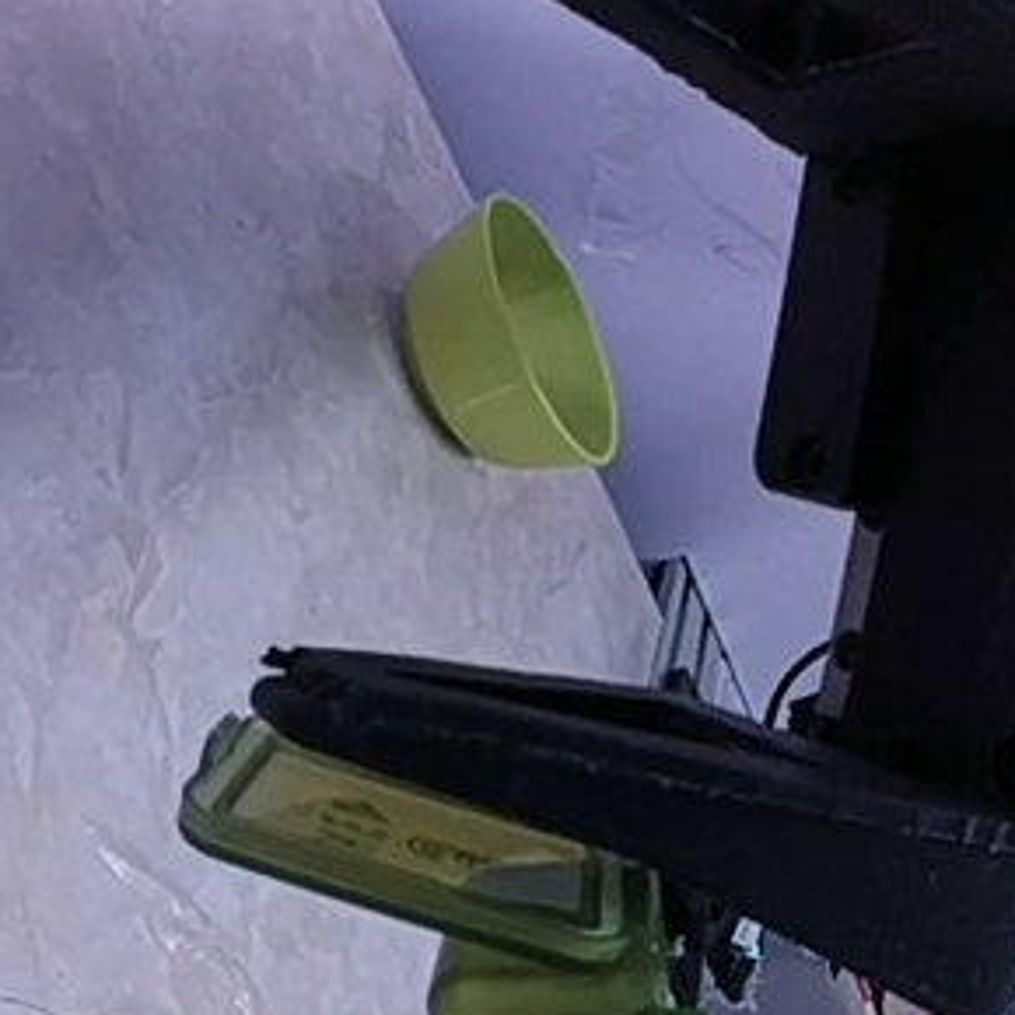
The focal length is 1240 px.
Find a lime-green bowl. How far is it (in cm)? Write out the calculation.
Location: (502, 334)
Edges: (446, 237), (561, 466)
Span in pixels = sqrt((561 - 446)^2 + (466 - 237)^2) = 256 px
Real span ≈ 9.5 cm
Distance = focal length * real span / span in pixels = 1240 * 9.5 / 256 = 46.0 cm
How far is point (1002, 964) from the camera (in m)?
0.111
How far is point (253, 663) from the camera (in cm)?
31.6
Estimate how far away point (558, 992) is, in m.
0.095
